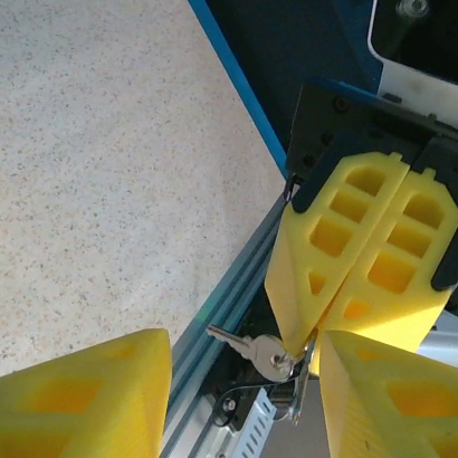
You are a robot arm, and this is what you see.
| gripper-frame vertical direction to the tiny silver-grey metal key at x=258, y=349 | down |
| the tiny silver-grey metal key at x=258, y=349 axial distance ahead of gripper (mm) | 277 |
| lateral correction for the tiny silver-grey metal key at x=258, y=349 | right |
